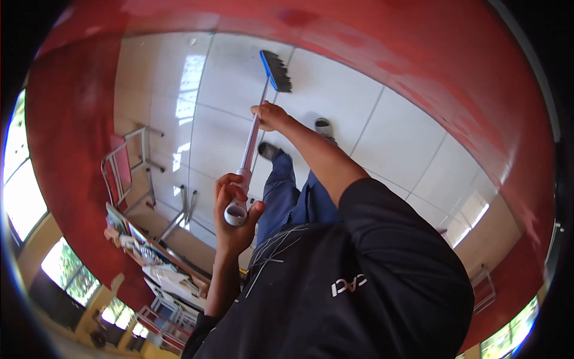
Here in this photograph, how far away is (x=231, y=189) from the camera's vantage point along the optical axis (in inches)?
10.83

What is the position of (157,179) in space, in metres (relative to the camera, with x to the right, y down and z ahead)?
(-1.438, -0.048, 1.675)

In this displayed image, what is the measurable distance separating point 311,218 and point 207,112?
116.3 cm

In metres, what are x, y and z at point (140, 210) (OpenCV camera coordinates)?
(-1.886, 0.338, 1.794)

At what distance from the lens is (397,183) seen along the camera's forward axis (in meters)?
1.167

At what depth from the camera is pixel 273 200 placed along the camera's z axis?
0.724 m

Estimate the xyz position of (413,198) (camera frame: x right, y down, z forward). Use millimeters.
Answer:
(1001, 118, 1204)

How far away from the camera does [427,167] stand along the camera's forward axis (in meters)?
1.074

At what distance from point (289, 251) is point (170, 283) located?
143.2cm

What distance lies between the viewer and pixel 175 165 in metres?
3.580

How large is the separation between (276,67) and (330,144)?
2.994ft

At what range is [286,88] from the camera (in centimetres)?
104.2

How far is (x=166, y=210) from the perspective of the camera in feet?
5.957

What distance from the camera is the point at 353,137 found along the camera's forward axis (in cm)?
110.5

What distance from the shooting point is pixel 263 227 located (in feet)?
2.043
